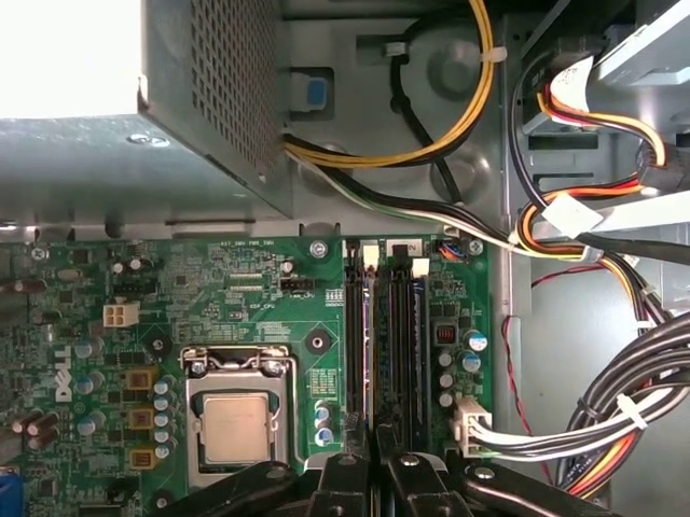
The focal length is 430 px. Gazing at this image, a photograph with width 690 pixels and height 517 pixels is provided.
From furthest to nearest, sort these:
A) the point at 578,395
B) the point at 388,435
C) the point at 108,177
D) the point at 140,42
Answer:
the point at 578,395 → the point at 388,435 → the point at 108,177 → the point at 140,42

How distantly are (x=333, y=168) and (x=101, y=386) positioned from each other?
5.85 inches

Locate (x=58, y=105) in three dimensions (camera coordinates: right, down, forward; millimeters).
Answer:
(-39, -22, 58)

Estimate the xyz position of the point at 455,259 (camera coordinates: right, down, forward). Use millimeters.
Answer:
(51, -2, 194)

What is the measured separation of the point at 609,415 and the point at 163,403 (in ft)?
0.592

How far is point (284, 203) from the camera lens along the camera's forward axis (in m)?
0.183

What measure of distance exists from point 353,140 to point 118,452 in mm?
187

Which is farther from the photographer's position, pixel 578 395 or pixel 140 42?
pixel 578 395

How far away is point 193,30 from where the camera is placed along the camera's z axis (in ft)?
0.254

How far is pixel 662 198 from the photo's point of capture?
0.337 feet

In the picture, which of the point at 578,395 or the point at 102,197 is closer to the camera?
the point at 102,197

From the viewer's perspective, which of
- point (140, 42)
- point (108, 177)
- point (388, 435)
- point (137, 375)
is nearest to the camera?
point (140, 42)

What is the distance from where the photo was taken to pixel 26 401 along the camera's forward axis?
201 mm

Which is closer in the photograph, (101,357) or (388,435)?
(388,435)

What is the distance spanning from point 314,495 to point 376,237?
0.130 m

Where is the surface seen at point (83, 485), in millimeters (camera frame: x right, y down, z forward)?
(-123, 105, 200)

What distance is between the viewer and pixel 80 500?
200 mm

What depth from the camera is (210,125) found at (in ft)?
0.284

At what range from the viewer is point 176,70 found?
0.069 metres

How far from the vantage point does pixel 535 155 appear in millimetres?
201

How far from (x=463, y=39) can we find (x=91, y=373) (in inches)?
9.40

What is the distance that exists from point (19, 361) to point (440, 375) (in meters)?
0.197

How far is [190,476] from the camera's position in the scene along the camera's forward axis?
196mm
